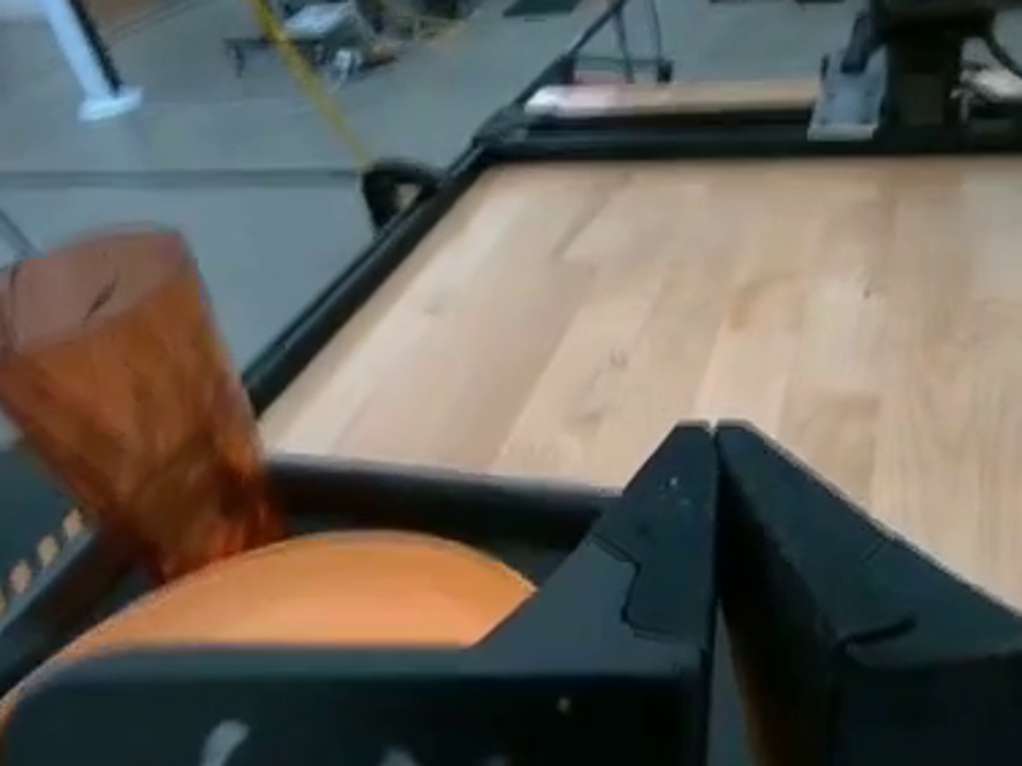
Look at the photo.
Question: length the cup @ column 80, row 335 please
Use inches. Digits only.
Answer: 5.8

